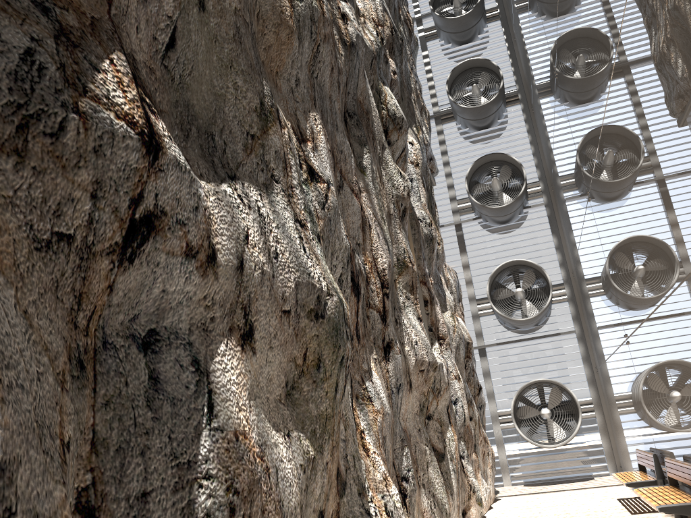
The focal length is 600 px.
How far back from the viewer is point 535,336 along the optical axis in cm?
1586

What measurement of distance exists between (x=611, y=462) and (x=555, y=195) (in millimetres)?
6915

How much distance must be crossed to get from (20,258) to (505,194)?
50.8ft

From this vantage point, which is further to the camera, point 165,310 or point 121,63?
point 165,310

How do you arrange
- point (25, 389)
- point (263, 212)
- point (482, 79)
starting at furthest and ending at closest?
point (482, 79) > point (263, 212) > point (25, 389)

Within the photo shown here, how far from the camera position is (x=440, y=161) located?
18265 mm

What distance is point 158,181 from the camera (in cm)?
237

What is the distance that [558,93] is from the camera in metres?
11.4

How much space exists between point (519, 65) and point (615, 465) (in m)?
11.5

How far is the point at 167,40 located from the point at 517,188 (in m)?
15.1

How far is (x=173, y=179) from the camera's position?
247cm

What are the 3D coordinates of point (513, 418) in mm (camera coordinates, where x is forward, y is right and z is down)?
(14376, 4028, 3834)

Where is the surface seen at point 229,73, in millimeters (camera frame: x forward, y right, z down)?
(3584, -697, -1109)

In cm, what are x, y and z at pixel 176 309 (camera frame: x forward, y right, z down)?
(257, -73, 22)

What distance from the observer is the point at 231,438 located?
2.52m

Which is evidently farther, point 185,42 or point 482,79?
point 482,79

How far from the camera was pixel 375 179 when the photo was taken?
23.3 feet

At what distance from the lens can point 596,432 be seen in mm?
14993

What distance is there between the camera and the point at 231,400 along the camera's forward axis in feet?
8.59

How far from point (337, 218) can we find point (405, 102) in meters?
7.89

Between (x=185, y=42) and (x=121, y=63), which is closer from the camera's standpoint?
(x=121, y=63)

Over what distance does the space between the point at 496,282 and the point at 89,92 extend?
1508cm

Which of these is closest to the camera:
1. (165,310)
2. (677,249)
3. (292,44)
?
(165,310)
